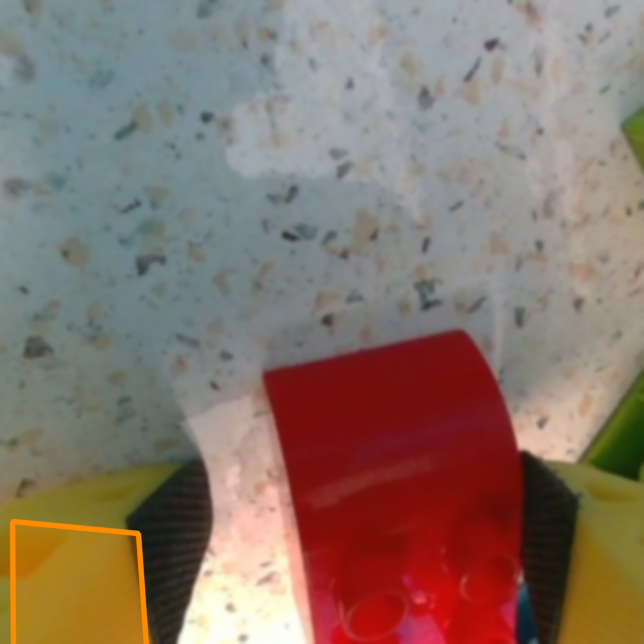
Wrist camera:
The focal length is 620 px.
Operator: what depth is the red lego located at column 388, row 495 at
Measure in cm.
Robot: 7.8 cm
